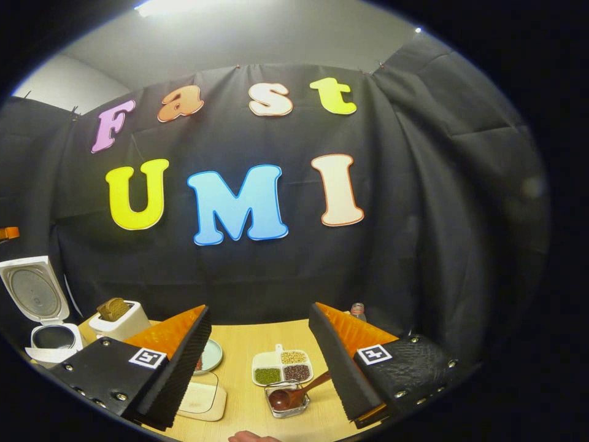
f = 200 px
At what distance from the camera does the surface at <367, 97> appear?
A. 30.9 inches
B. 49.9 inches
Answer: A
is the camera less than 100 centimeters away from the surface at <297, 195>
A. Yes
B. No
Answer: A
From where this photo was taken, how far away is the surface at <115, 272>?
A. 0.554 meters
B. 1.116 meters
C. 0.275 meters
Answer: A
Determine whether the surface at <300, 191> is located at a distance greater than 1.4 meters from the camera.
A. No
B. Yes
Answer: A
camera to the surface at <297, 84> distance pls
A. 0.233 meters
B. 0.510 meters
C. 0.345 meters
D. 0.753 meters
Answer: D
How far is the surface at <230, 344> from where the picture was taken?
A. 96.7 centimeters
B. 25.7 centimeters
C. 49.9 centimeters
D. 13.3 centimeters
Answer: C
